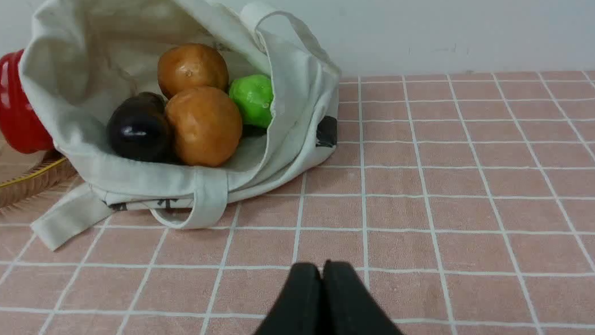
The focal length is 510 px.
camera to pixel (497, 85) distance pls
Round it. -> That's 20 in.
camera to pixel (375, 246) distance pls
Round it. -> That's 13 in.
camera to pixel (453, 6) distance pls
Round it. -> That's 20 in.
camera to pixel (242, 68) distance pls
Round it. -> That's 18 in.
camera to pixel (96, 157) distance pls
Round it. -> That's 13 in.
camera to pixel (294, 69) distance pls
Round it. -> That's 15 in.
